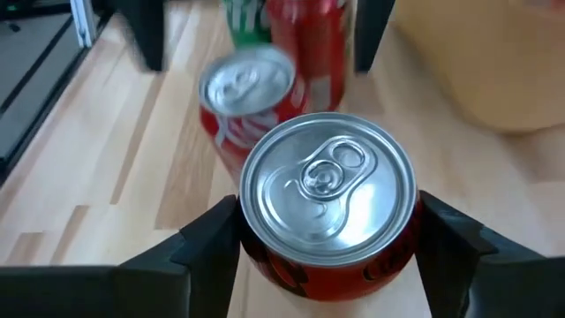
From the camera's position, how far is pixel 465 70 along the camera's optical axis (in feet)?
0.803

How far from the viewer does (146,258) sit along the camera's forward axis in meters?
0.061

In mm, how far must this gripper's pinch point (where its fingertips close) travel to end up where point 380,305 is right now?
131

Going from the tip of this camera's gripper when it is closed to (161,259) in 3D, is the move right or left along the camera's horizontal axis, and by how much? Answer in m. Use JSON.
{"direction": "left", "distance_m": 0.037}

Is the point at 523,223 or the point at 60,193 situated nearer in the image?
the point at 523,223

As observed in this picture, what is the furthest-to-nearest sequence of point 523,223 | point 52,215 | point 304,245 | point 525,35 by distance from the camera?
point 52,215
point 523,223
point 525,35
point 304,245

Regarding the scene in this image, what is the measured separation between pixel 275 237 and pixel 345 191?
2.5 centimetres

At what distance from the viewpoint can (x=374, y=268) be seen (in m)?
0.082

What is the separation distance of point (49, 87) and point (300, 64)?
14.34 inches

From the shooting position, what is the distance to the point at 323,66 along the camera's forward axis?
9.77 inches

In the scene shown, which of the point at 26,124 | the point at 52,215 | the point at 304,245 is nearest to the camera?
the point at 304,245

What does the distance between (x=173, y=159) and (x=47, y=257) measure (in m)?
0.134

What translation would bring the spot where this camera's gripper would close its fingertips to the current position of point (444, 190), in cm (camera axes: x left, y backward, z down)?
(-12.0, -12.6, 0.6)

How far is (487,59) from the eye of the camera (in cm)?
21.5

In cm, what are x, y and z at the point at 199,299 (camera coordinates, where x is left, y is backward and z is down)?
(2.0, -6.6, 3.2)

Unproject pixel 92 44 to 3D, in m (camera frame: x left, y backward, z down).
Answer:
(0.300, -0.437, -0.180)

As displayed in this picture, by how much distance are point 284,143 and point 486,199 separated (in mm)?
210

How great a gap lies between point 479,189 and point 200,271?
0.243m

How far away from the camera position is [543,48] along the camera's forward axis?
178mm

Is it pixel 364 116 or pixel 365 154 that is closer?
pixel 365 154

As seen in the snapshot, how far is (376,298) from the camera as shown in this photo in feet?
0.653

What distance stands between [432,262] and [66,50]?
1.824 ft

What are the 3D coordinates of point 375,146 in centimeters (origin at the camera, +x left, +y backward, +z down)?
(-2.9, -9.4, -0.5)

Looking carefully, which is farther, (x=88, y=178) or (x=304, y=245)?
(x=88, y=178)

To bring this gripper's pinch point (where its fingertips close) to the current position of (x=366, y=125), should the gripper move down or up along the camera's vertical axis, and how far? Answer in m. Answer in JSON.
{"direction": "up", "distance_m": 0.030}

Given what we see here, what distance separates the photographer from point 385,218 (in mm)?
82

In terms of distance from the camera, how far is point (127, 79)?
0.378 metres
